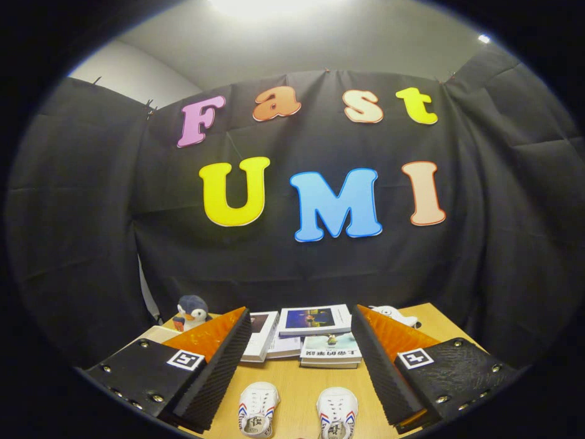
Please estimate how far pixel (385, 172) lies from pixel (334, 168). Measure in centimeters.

Approximately 20.0 cm

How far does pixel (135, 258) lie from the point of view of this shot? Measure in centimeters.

Approximately 90.4 cm

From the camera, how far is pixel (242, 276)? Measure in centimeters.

Approximately 82.4 cm

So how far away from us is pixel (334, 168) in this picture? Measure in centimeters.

Approximately 75.3 cm

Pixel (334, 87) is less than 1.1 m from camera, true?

Yep

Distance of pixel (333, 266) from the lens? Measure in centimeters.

Approximately 76.2 cm

